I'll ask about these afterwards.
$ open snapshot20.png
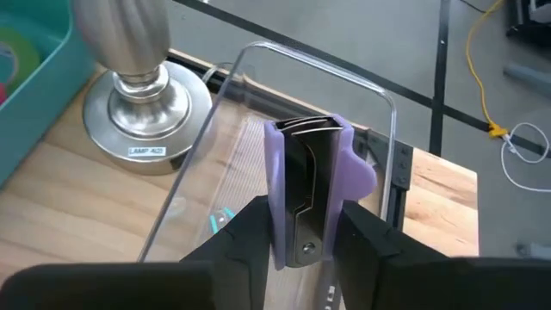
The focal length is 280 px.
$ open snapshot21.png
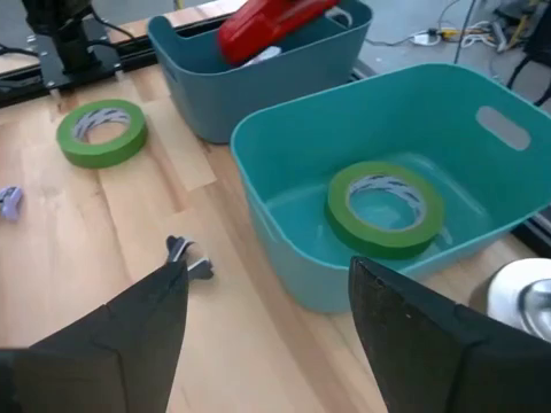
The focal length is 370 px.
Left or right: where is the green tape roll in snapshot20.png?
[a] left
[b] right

a

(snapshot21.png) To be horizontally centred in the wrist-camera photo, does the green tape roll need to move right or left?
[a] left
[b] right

a

